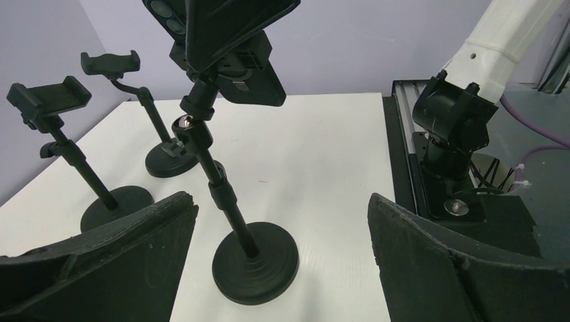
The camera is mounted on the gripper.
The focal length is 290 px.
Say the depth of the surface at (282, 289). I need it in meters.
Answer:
The surface at (282, 289) sits about 0.346 meters away.
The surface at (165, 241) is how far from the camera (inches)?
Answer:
4.5 inches.
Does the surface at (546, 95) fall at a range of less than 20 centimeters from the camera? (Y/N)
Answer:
N
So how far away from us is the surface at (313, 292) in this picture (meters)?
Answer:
0.342 meters, roughly.
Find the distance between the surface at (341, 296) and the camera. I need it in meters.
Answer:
Approximately 0.335 meters.
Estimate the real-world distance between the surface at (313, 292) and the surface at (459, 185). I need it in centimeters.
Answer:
About 26.4 centimeters, straight-line.
